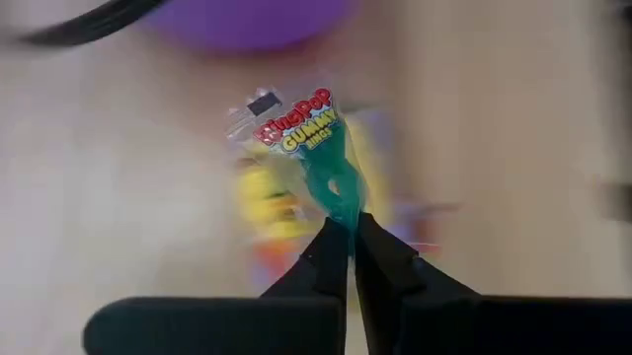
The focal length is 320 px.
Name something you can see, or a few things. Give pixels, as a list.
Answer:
- blue-green gummy candy packet (308, 133)

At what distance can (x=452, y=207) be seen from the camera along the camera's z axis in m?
0.186

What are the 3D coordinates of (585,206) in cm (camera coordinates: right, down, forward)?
(17.2, 1.7, 20.5)

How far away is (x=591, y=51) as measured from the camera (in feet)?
0.737

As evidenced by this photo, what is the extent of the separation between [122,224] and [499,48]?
9.67 inches

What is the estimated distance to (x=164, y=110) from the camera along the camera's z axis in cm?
16.3

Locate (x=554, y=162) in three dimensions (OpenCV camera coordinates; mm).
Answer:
(153, -12, 205)

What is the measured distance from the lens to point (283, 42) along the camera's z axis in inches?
6.76

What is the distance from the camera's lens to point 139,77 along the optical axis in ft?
0.535

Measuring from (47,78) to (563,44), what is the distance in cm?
31.3

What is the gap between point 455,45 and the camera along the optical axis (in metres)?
0.203

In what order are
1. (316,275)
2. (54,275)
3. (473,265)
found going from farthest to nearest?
(473,265), (54,275), (316,275)

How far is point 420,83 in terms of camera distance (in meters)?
0.194

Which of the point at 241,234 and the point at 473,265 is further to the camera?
the point at 473,265

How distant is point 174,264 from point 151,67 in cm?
10.2

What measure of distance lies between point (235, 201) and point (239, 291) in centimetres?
4.5

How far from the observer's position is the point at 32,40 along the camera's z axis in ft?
0.511

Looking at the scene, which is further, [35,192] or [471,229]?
[471,229]
